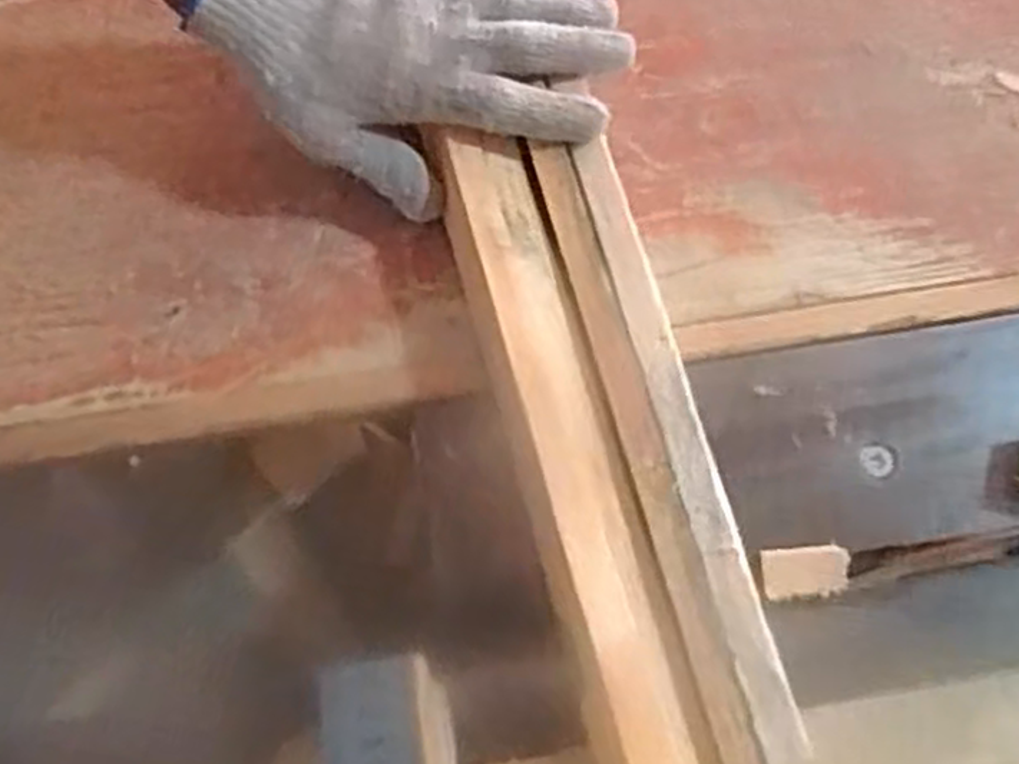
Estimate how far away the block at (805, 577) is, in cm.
44.8
